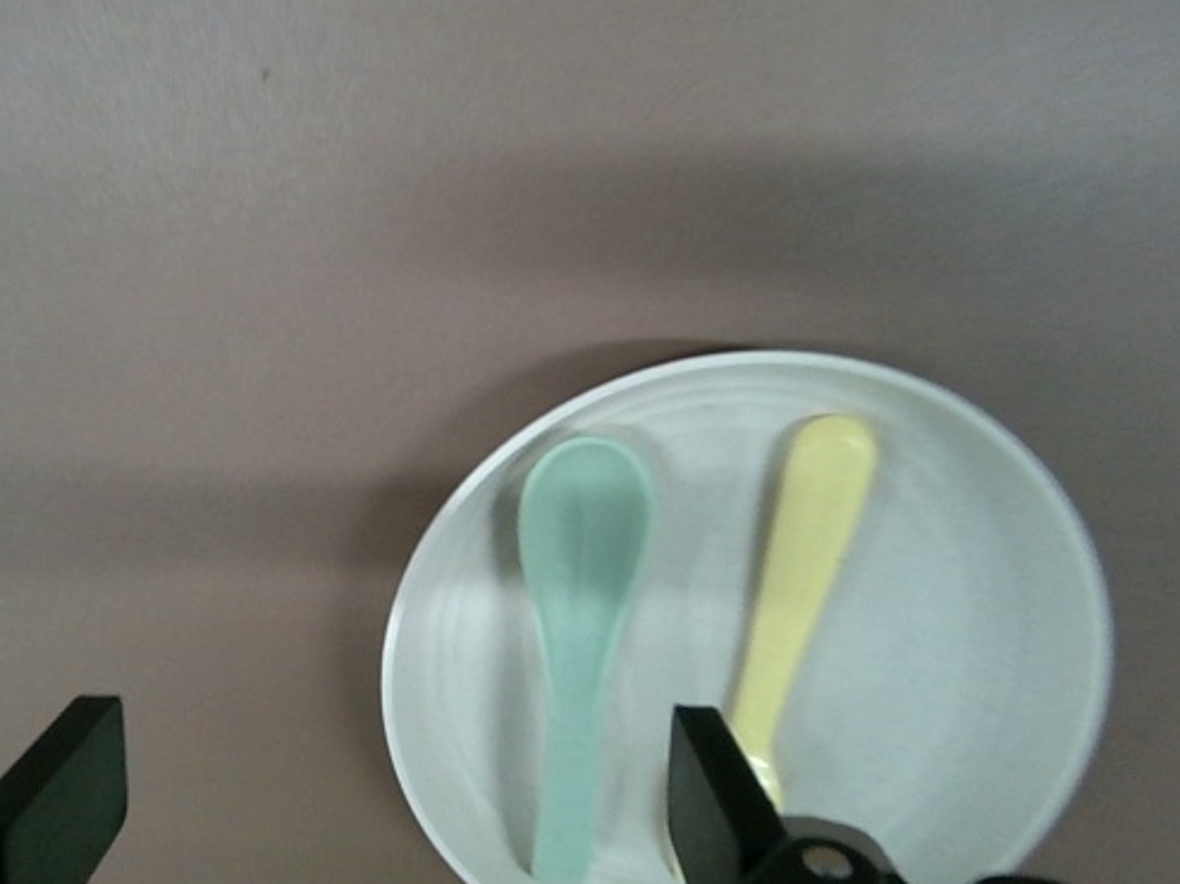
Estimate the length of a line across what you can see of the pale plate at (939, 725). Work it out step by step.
Real size ≈ 19.9 cm
Edges: (385, 714), (1098, 577)
Size in the image = √((1098 − 385)² + (714 − 577)²) = 726 px
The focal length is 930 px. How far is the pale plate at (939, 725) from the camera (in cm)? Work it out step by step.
Depth = focal length × real size ÷ size in the image = 930 × 19.9 ÷ 726 = 25.5 cm
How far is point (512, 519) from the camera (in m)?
0.271
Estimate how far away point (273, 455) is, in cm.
26.6
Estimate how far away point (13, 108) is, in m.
0.242
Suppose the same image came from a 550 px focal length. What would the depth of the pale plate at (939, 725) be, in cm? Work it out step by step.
Depth = focal length × real size ÷ size in the image = 550 × 19.9 ÷ 726 = 15.1 cm
